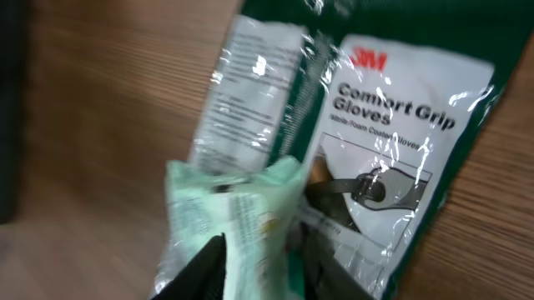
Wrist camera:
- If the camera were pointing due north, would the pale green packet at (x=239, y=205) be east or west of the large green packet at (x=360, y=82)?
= west
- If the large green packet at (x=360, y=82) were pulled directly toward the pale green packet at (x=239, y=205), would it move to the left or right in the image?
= left
